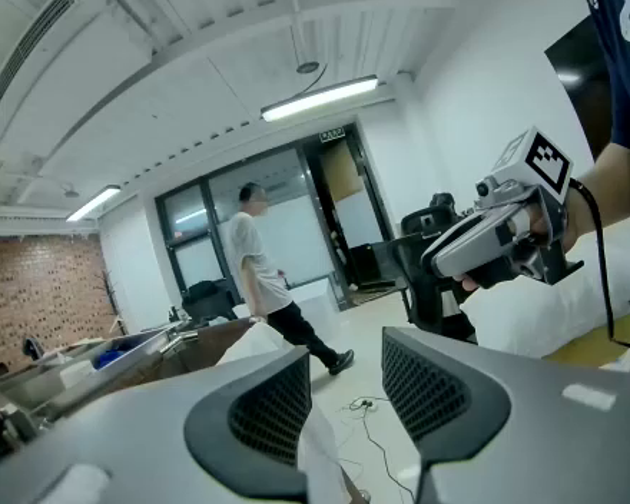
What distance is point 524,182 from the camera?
0.476 feet

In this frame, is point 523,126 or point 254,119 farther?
point 254,119

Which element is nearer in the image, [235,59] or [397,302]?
[235,59]

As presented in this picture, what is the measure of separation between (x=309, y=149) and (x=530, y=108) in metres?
2.795

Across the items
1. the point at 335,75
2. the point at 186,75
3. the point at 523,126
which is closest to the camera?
the point at 523,126

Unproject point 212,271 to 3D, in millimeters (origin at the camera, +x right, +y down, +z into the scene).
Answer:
(-1611, 320, 3324)

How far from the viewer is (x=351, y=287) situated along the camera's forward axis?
3.281 metres

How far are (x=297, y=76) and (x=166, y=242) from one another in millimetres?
3154

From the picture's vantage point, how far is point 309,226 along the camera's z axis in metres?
3.111

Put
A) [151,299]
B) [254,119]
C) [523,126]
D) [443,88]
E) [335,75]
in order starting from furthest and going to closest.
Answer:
[151,299]
[254,119]
[335,75]
[443,88]
[523,126]

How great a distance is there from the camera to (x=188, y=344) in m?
0.561

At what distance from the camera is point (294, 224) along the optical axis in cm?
313.4

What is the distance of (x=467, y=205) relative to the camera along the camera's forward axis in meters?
2.112

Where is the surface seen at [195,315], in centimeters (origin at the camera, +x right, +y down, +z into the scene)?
(-127.4, 68.8, 218.6)

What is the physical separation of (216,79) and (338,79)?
4.568ft

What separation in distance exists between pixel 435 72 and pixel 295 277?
319.2 cm

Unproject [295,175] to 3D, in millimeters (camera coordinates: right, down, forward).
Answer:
(-301, -1124, 3073)

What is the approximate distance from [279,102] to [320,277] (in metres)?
2.279

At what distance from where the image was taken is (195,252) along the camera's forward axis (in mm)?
3338

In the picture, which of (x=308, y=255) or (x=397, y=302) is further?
(x=308, y=255)

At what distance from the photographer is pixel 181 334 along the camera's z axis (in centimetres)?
57.7

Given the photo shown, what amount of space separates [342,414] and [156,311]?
3.222 m

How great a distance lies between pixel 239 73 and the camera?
1652 mm
